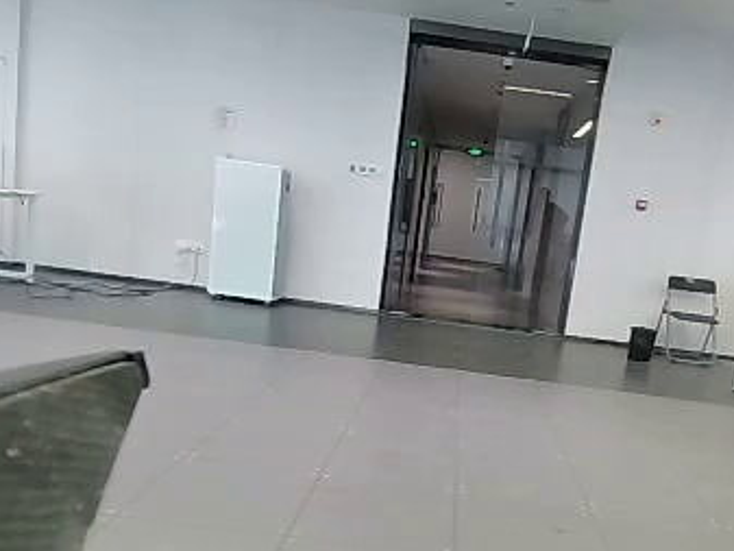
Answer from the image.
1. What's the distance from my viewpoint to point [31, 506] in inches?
3.0 inches
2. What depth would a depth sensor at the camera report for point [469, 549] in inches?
69.4 inches
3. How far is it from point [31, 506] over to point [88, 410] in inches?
0.6 inches
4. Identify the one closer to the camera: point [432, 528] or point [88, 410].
point [88, 410]
